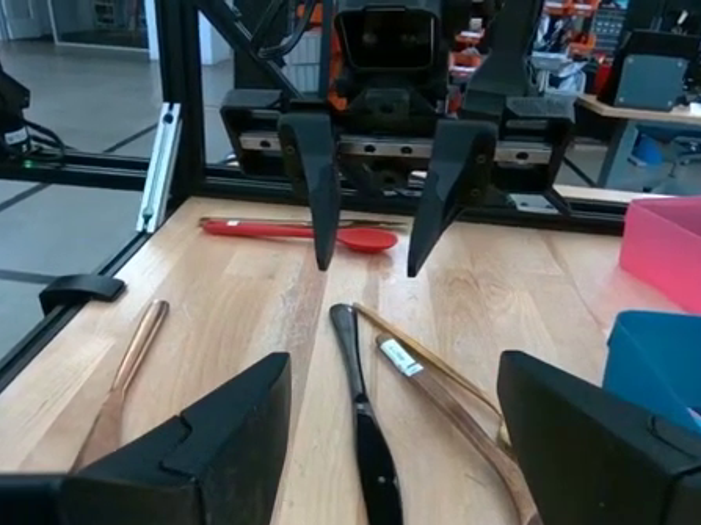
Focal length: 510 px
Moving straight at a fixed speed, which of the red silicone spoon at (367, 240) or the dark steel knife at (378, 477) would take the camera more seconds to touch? The red silicone spoon.
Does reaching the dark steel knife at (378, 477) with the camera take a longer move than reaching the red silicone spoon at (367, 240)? No.
